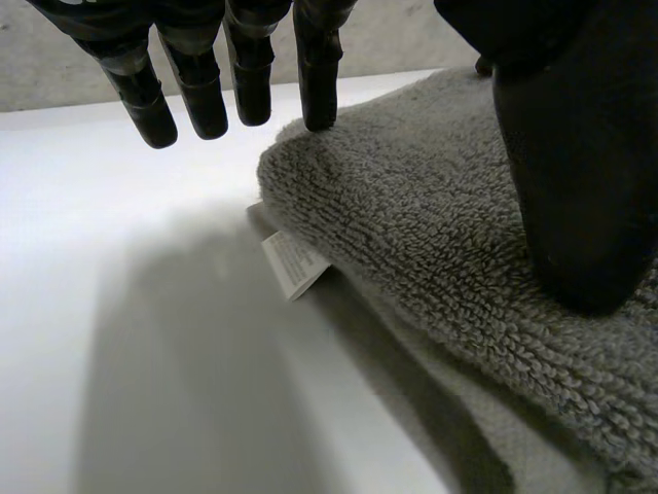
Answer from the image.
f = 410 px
Tell me the distance from the viewpoint to point 322,383. I need it in mm. Just the number.

240

Does point 155,195 lie beyond 200 millimetres of the camera? Yes or no?

Yes.

Point 145,366 and point 356,37: distance (mm)? Just the number.

666

between point 135,415 and point 47,143 which is further from camera

point 47,143

